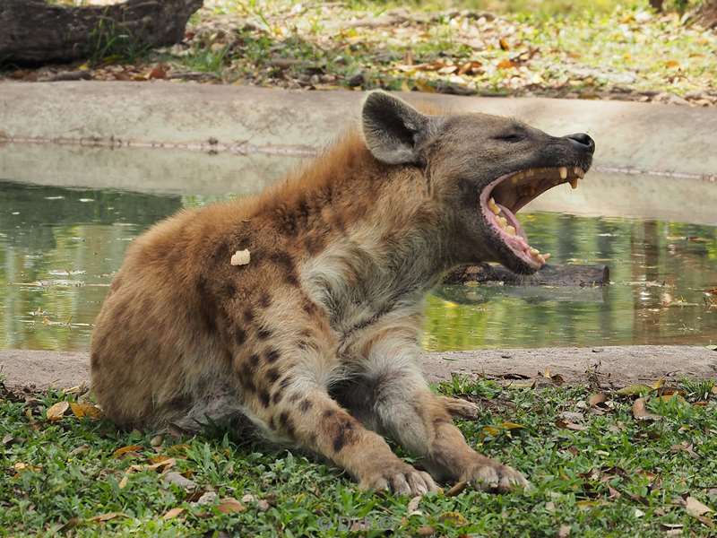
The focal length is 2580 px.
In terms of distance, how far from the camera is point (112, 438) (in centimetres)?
839

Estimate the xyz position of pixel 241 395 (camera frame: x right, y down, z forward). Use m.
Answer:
(-0.37, 0.40, 8.09)

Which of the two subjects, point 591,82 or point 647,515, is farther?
point 591,82

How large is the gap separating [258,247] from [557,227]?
11.0 metres

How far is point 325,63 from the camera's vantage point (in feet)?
101

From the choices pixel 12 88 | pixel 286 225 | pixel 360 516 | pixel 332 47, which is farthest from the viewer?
pixel 332 47

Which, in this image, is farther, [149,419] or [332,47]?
[332,47]

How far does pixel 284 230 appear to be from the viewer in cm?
827

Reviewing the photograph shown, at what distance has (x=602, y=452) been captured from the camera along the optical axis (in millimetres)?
8023

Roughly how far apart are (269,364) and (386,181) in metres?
0.89

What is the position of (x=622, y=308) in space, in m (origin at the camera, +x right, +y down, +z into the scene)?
(1.44, 0.22, 14.14)

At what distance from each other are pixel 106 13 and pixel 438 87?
4.99m

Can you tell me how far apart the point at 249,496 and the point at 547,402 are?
2.59m

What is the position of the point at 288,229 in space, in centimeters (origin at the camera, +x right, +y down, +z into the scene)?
(-23, -12, 827)

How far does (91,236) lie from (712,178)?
8048mm

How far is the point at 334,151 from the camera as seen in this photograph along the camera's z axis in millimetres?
8570

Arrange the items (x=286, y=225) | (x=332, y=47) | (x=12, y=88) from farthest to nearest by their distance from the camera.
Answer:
(x=332, y=47)
(x=12, y=88)
(x=286, y=225)

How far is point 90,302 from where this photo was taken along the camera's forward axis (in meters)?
13.6

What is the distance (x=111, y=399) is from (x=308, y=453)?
1.16 m

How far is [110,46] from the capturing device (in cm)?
3173

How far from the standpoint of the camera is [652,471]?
25.3 ft

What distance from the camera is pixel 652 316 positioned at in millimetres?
13734
